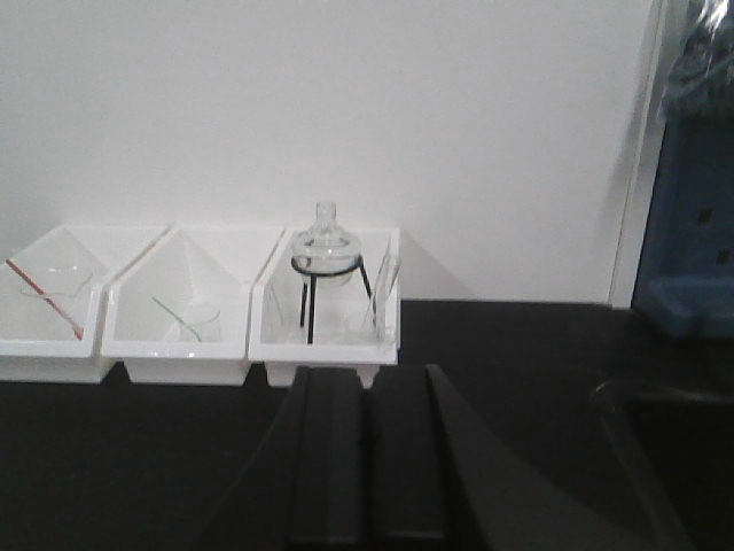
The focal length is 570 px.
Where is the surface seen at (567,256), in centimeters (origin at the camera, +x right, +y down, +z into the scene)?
(27.4, 0.0, 77.8)

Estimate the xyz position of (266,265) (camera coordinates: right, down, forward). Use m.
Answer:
(-0.118, 0.011, 0.672)

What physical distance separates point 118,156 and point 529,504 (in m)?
0.789

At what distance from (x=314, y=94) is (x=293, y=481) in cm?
67.7

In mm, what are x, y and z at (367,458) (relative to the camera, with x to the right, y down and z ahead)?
(0, 31, 87)

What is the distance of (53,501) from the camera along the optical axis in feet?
1.593

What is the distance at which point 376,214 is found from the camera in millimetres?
772

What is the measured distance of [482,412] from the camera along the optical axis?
23.25 inches

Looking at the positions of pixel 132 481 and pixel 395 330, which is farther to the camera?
pixel 395 330

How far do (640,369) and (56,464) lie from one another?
615mm

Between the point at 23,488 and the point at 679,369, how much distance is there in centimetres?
67.9

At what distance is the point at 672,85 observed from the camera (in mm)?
607

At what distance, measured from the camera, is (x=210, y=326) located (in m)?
0.657

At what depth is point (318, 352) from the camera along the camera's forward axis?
23.19 inches

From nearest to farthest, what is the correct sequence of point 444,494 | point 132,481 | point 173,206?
point 444,494, point 132,481, point 173,206

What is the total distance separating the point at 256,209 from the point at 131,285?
20.0 centimetres

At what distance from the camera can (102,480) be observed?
0.507m

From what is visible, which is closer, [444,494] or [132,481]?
[444,494]

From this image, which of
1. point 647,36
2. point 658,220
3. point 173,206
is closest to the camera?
point 647,36

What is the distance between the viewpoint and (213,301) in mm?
789

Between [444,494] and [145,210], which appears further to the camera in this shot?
[145,210]

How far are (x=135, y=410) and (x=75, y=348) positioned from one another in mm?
91

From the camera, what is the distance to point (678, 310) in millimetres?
683
